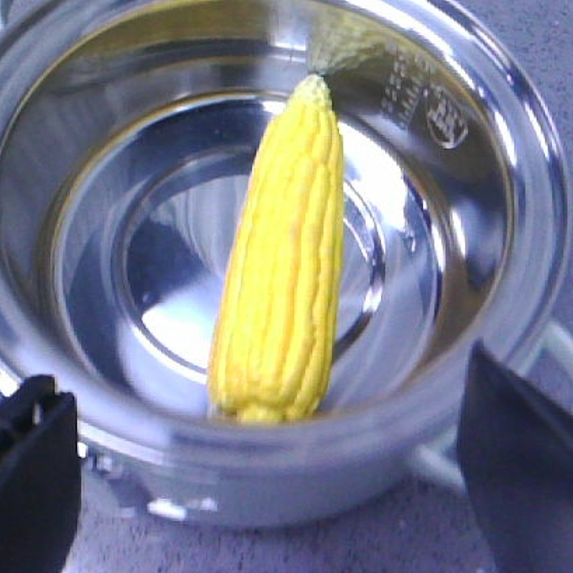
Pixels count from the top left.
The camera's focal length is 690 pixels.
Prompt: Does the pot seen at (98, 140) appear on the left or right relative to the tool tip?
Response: left

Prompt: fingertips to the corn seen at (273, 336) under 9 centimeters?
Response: no

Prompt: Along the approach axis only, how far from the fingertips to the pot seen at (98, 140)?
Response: The pot seen at (98, 140): 0.231 meters.

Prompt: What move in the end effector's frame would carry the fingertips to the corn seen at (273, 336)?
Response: You'd move 0.004 meters right, 0.061 meters down and 0.137 meters forward.

